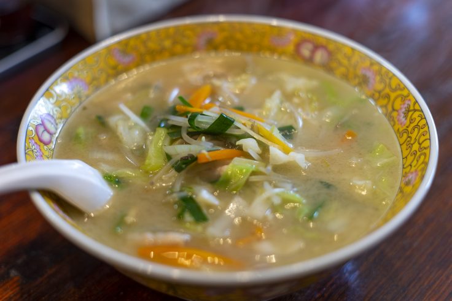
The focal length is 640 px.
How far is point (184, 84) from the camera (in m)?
0.45
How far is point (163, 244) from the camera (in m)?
0.32
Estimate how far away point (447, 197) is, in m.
0.40
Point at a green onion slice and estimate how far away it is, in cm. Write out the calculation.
Position in the image: (192, 209)
Endpoints: (180, 197), (205, 221)
Size in the image = √((205 − 180)² + (221 − 197)²) = 35 px
Actual size ≈ 1.8 cm
Distance = focal length × actual size ÷ size in the image = 640 × 1.8 ÷ 35 = 32.9 cm
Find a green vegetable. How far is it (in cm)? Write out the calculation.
Position in the image: (237, 174)
Endpoints: (218, 187), (254, 160)
Size in the image = √((254 − 218)² + (187 − 160)²) = 45 px
Actual size ≈ 2.4 cm
Distance = focal length × actual size ÷ size in the image = 640 × 2.4 ÷ 45 = 34.1 cm
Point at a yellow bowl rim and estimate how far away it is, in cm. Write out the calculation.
Position in the image: (229, 275)
Endpoints: (32, 192), (435, 171)
Size in the image = √((435 − 32)² + (192 − 171)²) = 404 px
Actual size ≈ 18.4 cm
Distance = focal length × actual size ÷ size in the image = 640 × 18.4 ÷ 404 = 29.1 cm
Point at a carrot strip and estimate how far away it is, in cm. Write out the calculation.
Position in the image: (184, 256)
Endpoints: (137, 251), (241, 263)
Size in the image = √((241 − 137)² + (263 − 251)²) = 105 px
Actual size ≈ 5.1 cm
Distance = focal length × actual size ÷ size in the image = 640 × 5.1 ÷ 105 = 31.1 cm
